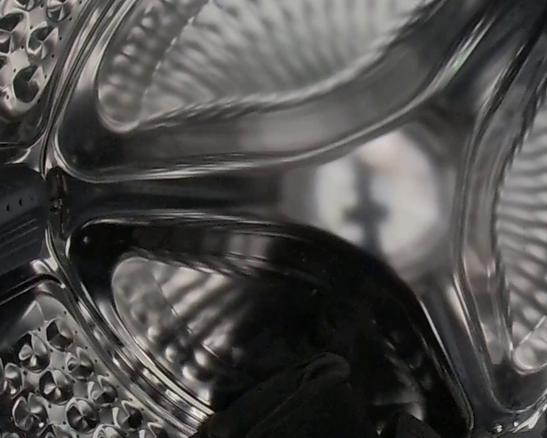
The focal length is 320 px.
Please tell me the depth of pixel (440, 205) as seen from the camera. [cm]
17 cm
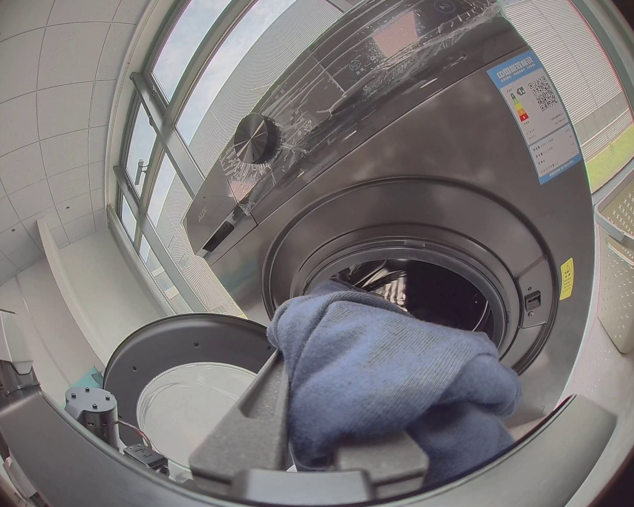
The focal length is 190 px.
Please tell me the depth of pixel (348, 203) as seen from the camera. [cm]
20 cm
